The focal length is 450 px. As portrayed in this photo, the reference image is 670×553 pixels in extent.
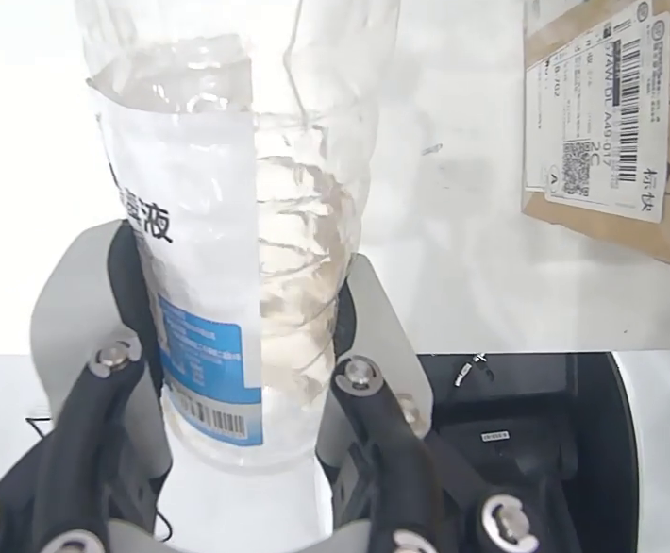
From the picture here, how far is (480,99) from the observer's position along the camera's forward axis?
0.308 meters

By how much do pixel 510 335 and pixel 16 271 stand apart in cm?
39.7

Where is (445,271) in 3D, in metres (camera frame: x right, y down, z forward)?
(0.077, -0.004, 0.339)

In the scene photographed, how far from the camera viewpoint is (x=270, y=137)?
0.079m

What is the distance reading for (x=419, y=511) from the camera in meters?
0.072

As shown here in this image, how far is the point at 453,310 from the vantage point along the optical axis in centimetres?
34.7

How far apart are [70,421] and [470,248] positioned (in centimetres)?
30.1

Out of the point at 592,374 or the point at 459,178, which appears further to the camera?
the point at 592,374

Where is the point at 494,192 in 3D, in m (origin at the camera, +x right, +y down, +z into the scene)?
(0.105, -0.056, 0.323)

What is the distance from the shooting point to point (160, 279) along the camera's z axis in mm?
94

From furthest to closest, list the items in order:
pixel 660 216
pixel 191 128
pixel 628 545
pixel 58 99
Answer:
1. pixel 628 545
2. pixel 58 99
3. pixel 660 216
4. pixel 191 128

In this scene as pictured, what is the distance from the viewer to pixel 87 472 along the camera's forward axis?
0.206 ft

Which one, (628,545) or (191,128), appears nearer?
(191,128)

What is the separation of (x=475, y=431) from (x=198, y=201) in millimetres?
793

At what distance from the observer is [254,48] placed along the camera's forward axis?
0.234ft

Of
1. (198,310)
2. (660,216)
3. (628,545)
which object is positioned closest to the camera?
(198,310)

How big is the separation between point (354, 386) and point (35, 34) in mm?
365

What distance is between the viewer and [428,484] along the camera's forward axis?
7.6cm

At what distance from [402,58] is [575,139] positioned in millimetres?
119

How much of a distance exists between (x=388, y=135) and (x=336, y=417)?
0.838ft

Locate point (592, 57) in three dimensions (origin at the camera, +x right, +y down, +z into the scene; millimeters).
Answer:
(115, -98, 218)

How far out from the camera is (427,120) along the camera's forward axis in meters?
0.311

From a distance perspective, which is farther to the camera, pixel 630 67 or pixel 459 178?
pixel 459 178
